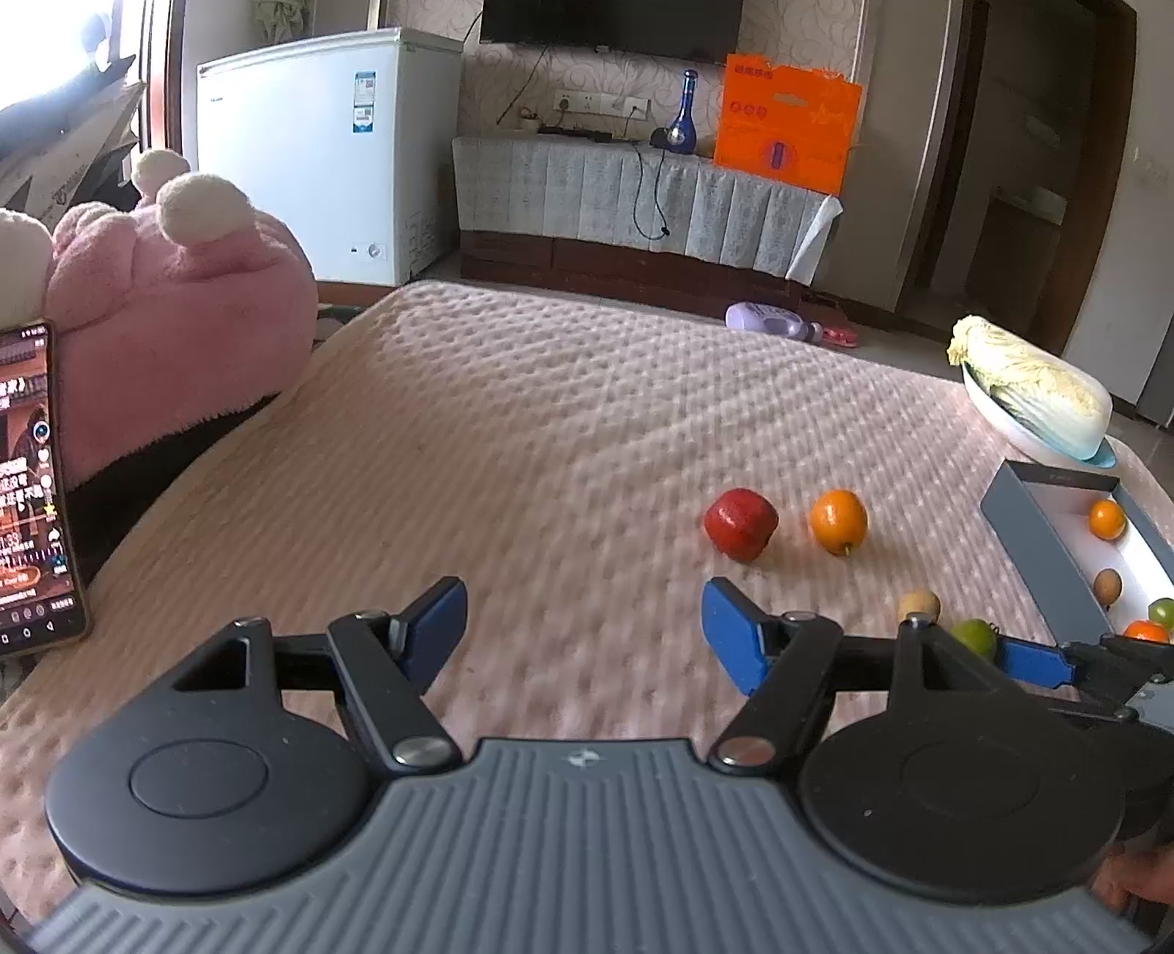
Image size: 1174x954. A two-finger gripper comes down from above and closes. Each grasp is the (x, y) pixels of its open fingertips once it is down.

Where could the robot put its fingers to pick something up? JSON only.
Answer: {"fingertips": [[673, 498], [798, 575]]}

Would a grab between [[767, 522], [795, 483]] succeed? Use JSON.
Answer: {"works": false, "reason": "misses"}

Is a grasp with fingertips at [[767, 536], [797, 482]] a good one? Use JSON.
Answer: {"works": false, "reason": "misses"}

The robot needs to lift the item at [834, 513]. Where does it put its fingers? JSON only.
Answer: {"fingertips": [[782, 495], [885, 570]]}

